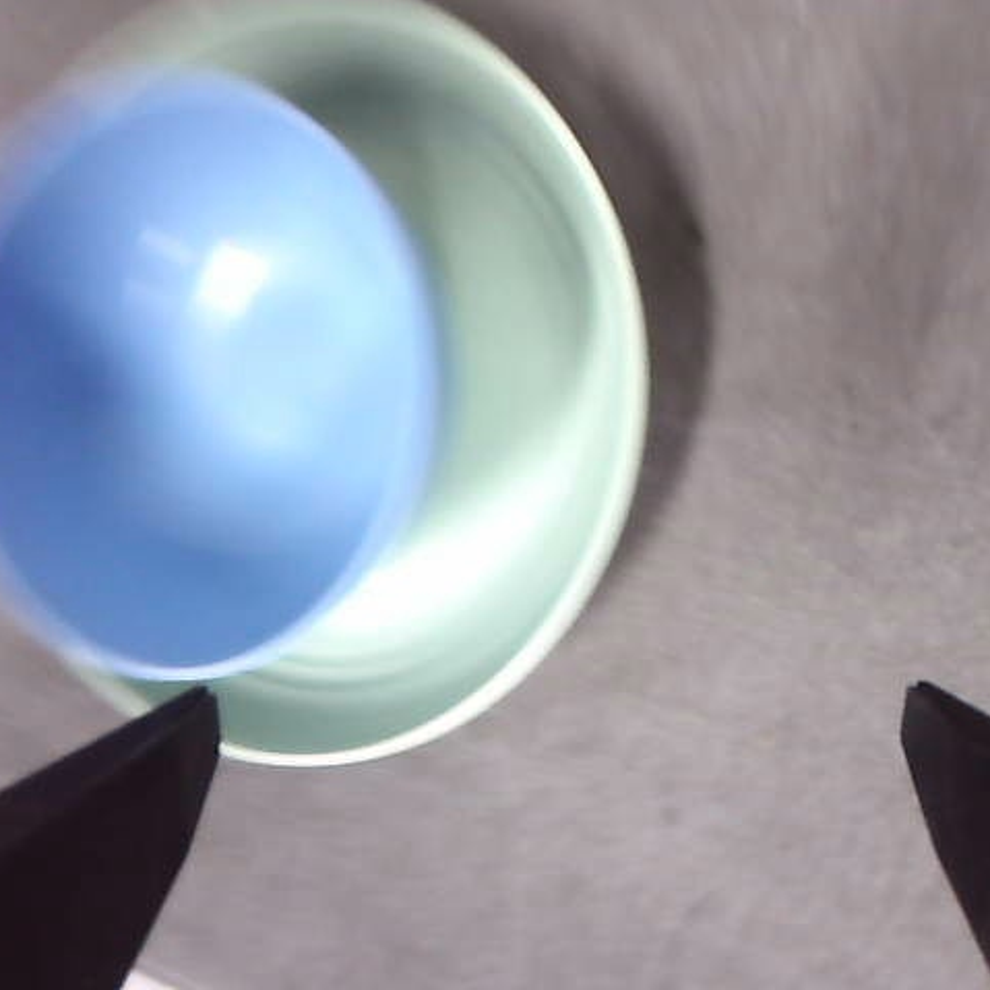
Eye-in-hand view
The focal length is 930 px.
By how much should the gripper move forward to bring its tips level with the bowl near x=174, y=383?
16.4 cm

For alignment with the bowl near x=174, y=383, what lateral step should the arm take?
left 11.4 cm

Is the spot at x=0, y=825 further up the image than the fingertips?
no

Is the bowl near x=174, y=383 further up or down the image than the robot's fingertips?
up

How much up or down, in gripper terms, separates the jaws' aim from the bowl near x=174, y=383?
up 0.2 cm

